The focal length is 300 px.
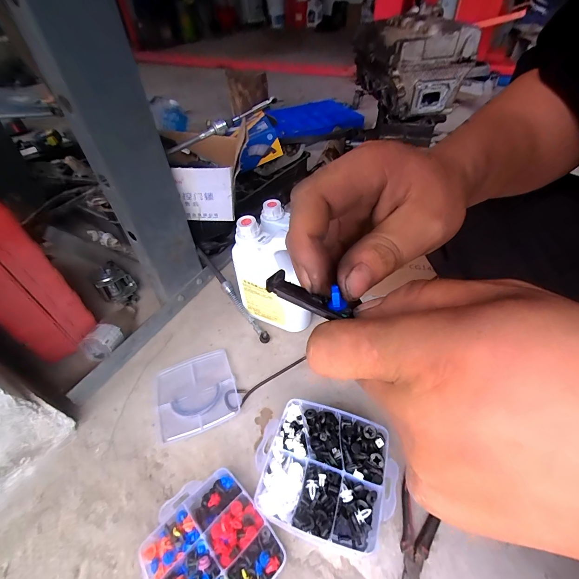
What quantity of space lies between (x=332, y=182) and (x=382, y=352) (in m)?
0.08

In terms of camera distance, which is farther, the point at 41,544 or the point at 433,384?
the point at 41,544

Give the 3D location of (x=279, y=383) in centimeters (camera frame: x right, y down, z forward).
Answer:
(-1.9, 18.7, 59.8)

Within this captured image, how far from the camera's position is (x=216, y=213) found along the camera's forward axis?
2.324 feet

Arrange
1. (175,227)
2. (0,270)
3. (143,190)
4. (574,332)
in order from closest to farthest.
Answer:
(574,332), (0,270), (143,190), (175,227)

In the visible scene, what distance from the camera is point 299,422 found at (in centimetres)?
45.2

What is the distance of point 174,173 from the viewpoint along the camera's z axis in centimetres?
62.6

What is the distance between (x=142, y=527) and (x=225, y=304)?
449mm

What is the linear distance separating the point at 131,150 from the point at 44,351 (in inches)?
16.98

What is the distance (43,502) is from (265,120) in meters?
1.02

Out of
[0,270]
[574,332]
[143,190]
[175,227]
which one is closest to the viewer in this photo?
[574,332]

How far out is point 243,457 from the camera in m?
0.51

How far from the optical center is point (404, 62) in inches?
27.51

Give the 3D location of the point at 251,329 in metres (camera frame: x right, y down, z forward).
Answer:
(-0.087, 0.091, 0.679)

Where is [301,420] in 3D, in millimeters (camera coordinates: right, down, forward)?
(19, 198, 453)

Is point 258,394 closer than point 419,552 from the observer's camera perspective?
No

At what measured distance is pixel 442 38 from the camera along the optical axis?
2.314 feet

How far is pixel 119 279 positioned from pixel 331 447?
0.61 meters

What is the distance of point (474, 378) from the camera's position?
8.5 cm

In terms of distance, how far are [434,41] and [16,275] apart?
3.264 feet

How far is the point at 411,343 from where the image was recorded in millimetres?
95

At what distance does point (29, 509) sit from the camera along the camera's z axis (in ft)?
1.54

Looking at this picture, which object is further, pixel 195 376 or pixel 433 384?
pixel 195 376
